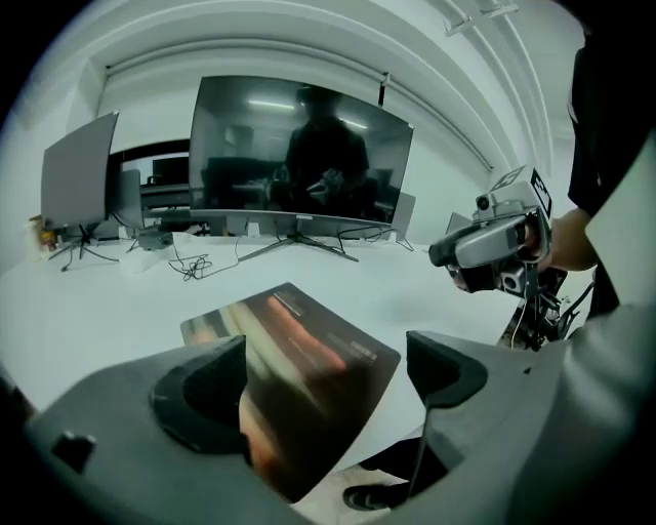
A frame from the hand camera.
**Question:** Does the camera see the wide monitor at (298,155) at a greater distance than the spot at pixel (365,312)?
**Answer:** Yes

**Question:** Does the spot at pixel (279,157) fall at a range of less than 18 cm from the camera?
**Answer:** No

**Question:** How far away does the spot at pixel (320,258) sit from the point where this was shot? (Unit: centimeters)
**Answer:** 44.9 cm

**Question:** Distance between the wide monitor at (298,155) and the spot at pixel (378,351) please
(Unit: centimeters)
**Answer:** 44.2 cm

